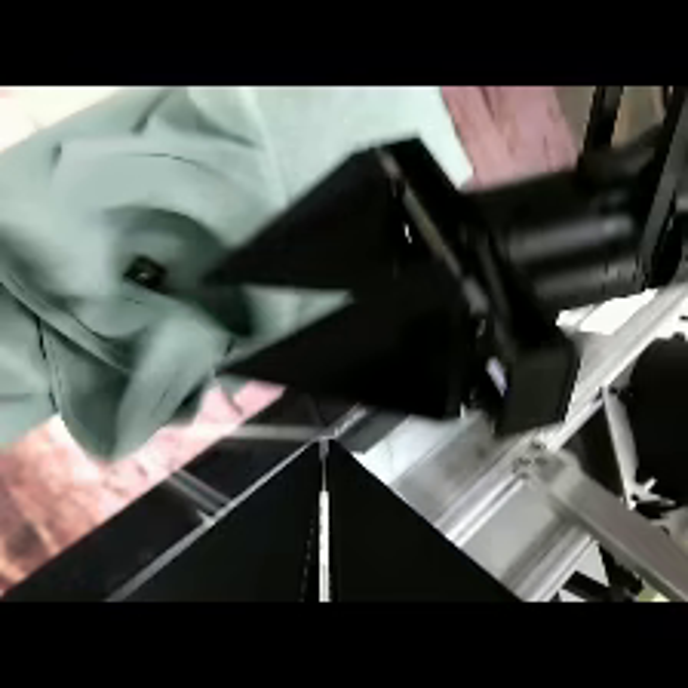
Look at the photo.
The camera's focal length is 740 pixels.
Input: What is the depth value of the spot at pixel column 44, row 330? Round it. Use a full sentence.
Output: Looking through the camera, the spot at pixel column 44, row 330 is about 14 inches away.
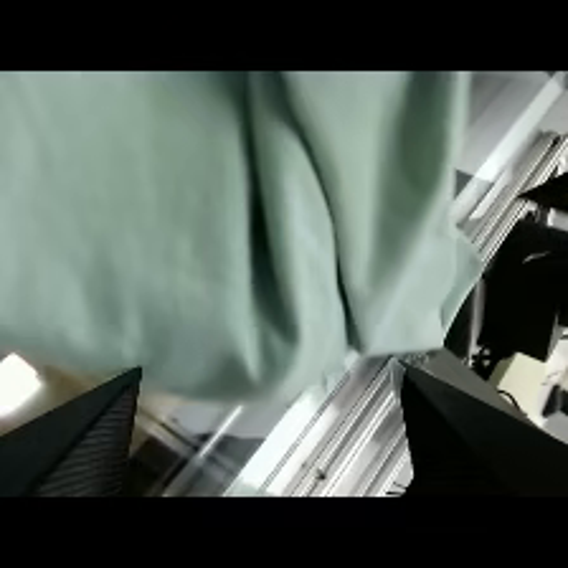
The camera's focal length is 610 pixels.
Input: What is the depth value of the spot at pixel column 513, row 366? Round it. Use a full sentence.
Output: Looking through the camera, the spot at pixel column 513, row 366 is about 32 inches away.
